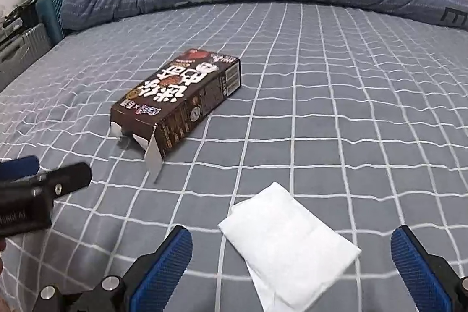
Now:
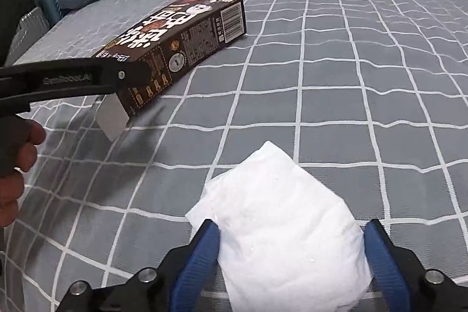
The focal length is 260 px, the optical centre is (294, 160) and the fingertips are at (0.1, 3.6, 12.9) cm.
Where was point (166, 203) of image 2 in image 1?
[201, 220]
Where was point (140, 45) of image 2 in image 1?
[166, 99]
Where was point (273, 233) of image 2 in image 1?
[280, 241]
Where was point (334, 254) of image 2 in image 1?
[322, 254]
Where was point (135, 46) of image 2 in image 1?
[161, 100]
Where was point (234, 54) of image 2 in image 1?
[239, 106]
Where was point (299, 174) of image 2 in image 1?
[296, 204]
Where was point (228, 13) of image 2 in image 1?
[230, 72]
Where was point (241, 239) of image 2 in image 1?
[258, 245]
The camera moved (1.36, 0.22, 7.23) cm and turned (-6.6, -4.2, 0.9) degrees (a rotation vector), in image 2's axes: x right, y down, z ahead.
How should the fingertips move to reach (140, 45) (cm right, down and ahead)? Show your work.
Match in image 1: (166, 99)
Lens distortion: too large to triangulate
Estimated depth ≈ 17.8 cm
Right of the camera ≈ -13.2 cm
Down from the camera ≈ -9.9 cm
Offset = (right, down, depth) − fingertips = (-13.2, -9.9, 17.8) − (0.1, 3.6, 12.9) = (-13.3, -13.5, 4.9) cm
Would the fingertips close on that exact spot? no
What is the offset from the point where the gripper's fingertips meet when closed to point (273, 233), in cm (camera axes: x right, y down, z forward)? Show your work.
Match in image 1: (280, 241)
Lens distortion: small
Without the rotation = (280, 241) rotated by (6.6, 4.2, -0.9) degrees = (300, 209)
Shift in x = 300 − 273 = 27 px
Pixels from centre = 300 − 294 = 6 px
Depth = (focal length × move right − pixels from centre × move ahead) / shift = (260 × 1.36 − 6 × 7.23) / 27 = (353.6 − 43.38) / 27 = 310.22 / 27 = 11.5 cm
Right of the camera ≈ -1.0 cm
Down from the camera ≈ 3.4 cm
Offset = (right, down, depth) − fingertips = (-1.0, 3.4, 11.5) − (0.1, 3.6, 12.9) = (-1.1, -0.2, -1.4) cm
Would the fingertips close on that exact spot? yes
